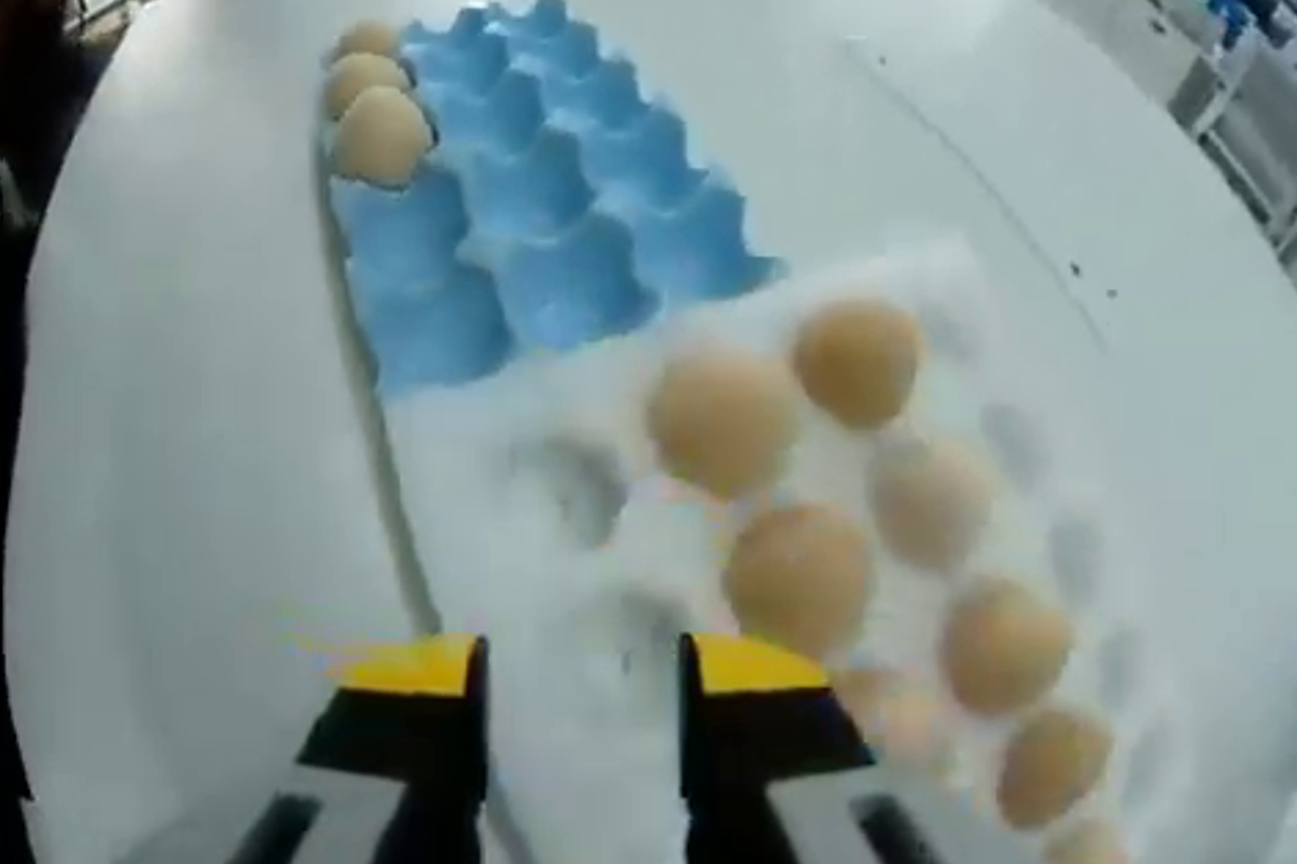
Ignore everything else; how wide is the smooth tan egg located at (721, 415)? Answer in millimetres. -> Probably around 41 millimeters.
Looking at this photo, what's the depth of the smooth tan egg located at (721, 415)? Answer in millimetres. -> 153 millimeters or so.
